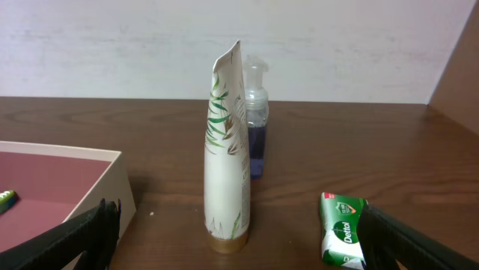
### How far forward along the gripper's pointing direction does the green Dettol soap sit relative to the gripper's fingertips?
15.7 cm

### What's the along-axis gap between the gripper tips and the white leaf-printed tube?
10.4 cm

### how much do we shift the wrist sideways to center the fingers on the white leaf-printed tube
left by 0.9 cm

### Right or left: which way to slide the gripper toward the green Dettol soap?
right

